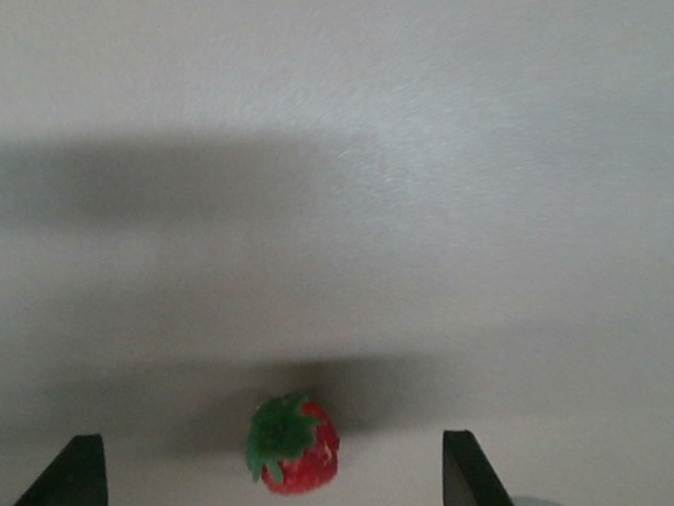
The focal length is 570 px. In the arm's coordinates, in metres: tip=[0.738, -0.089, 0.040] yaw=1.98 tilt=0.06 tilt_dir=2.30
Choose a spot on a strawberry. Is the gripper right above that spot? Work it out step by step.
Strawberry: at (294, 438)
Going straight down, the gripper lands at: (274, 386)
Offset right in the image ~ 0.006 m
Offset up in the image ~ -0.011 m
Image right, in the arm's axes = (cos(yaw), sin(yaw)) = (cos(1.98), sin(1.98)) = (-0.398, 0.917)
Image up, in the arm's axes = (-sin(yaw), cos(yaw)) = (-0.917, -0.398)
Move = offset right * image right + offset up * image up = 0.006 * (-0.398, 0.917) + (-0.011) * (-0.917, -0.398) = (0.008, 0.010) m
Target = tip + move = (0.738, -0.089) + (0.008, 0.010) = (0.746, -0.079) m
Length of the move = sqrt(0.008**2 + 0.010**2) = 0.013 m
Lined up (within 0.02 m)? 0.013 < 0.02, so yes
